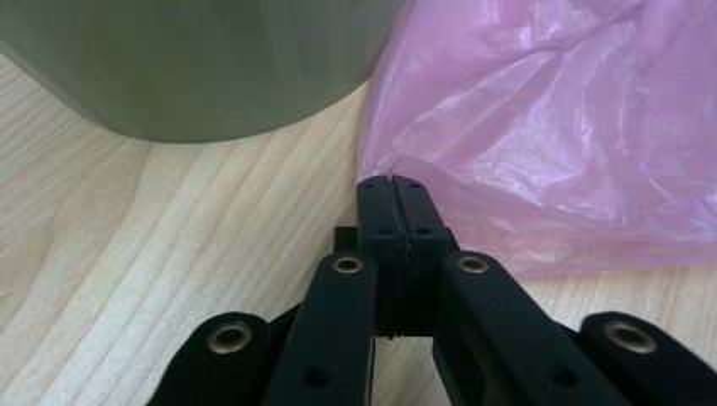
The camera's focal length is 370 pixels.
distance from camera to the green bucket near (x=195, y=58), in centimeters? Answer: 9.9 cm
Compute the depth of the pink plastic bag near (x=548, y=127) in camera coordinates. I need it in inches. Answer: 4.4 in
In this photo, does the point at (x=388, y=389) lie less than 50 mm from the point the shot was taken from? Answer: no
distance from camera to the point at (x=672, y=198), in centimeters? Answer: 9.6 cm
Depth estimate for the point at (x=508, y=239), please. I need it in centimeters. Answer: 9.5 cm
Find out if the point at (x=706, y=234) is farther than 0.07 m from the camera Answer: yes
